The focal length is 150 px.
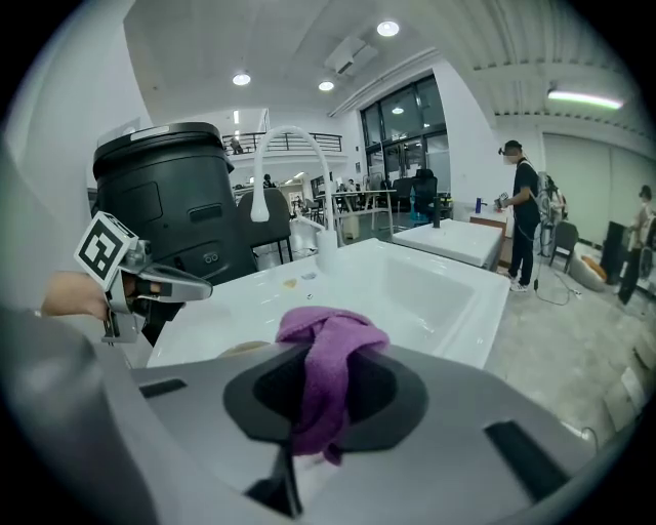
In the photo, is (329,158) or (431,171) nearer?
(431,171)

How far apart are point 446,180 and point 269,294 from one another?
5.12 metres

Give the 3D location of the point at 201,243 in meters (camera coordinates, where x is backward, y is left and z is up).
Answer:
(-0.458, 0.451, 0.058)

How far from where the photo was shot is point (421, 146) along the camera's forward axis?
358.7 cm

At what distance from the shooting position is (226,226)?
516 millimetres

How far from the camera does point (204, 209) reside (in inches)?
17.51

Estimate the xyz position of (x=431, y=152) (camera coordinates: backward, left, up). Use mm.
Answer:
(-3477, -3027, 3165)

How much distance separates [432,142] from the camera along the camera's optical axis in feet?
10.87

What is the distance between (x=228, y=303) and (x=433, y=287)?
53.6 centimetres

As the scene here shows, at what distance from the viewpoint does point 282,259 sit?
5.953 ft

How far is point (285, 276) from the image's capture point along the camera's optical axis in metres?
0.42

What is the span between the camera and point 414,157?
13.060 ft

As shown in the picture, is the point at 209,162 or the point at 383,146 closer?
the point at 209,162

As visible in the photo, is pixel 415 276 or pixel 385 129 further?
pixel 385 129

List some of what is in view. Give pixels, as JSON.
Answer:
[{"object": "cloth", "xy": [330, 330]}, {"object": "bowl", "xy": [245, 350]}]

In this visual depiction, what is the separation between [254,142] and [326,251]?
649.3 cm

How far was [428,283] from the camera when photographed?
1.183 ft

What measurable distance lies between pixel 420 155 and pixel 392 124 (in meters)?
1.62
